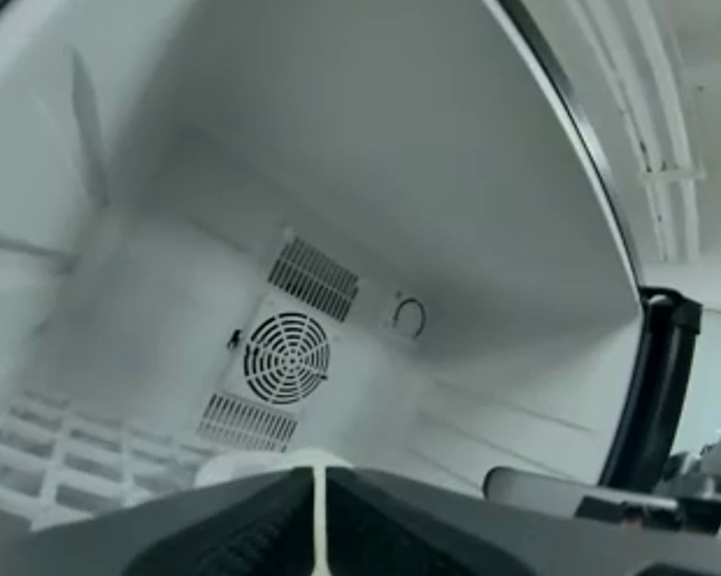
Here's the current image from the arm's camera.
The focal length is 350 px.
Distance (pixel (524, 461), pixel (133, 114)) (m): 0.355
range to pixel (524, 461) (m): 0.275
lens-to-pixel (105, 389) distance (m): 0.205
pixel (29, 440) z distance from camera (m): 0.113
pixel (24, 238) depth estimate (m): 0.069
